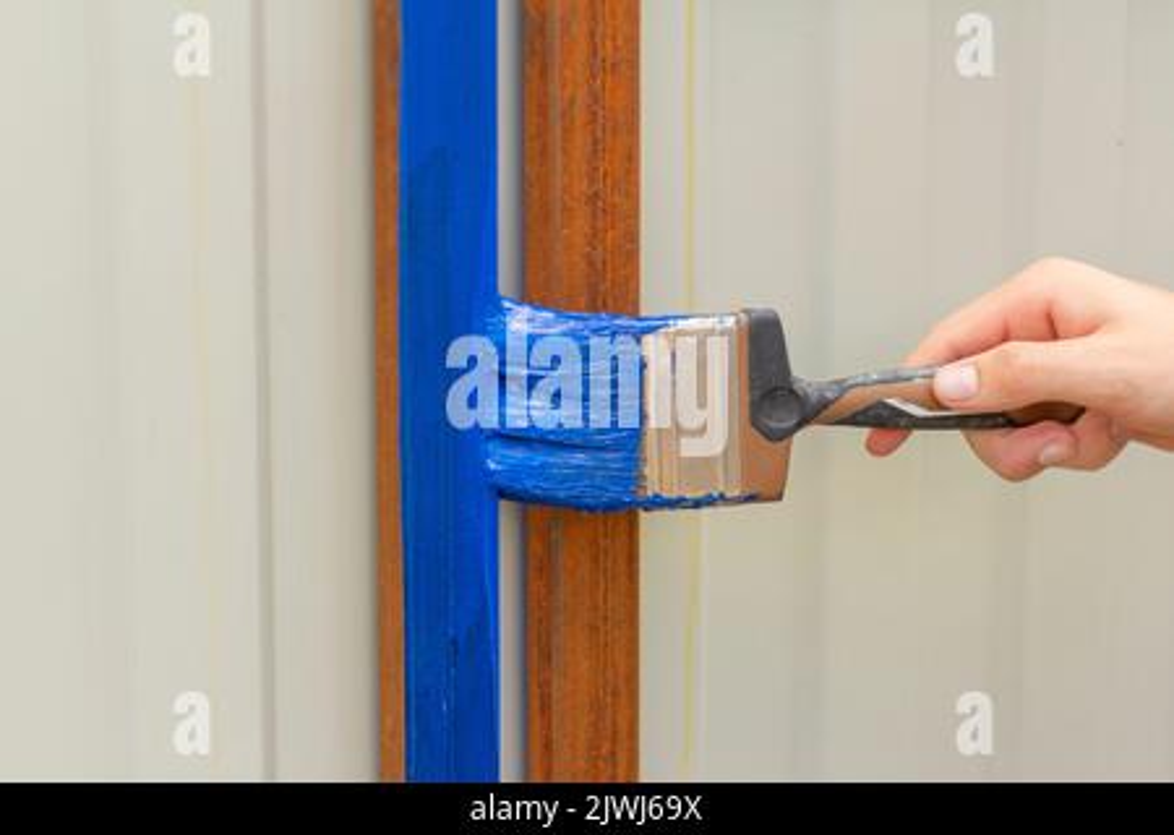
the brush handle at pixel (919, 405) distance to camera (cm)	77.5
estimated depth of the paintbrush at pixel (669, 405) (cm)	75.7
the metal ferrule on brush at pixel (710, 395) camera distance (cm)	75.8
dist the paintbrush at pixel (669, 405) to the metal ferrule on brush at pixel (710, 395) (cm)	1.6
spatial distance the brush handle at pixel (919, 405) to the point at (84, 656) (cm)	34.2
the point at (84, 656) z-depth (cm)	78.0
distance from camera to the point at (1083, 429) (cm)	80.3
